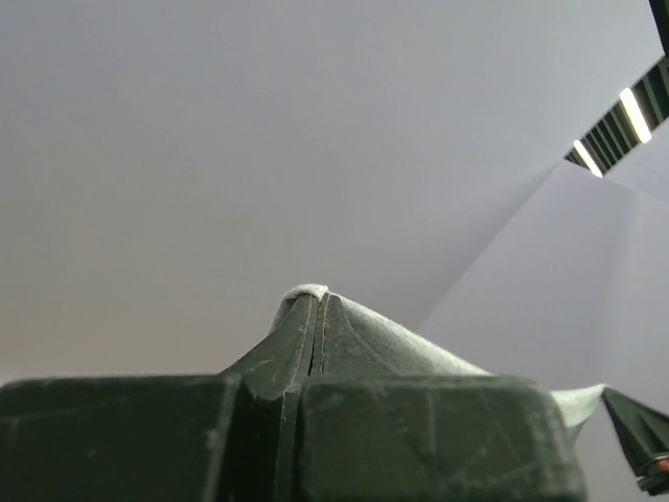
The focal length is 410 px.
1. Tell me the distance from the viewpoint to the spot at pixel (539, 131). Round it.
82 centimeters or so.
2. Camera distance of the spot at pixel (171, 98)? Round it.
I'd estimate 53 centimeters.
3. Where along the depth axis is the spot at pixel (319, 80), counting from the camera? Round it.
I'd estimate 59 centimeters.
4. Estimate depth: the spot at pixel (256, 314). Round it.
It's roughly 82 centimeters from the lens.
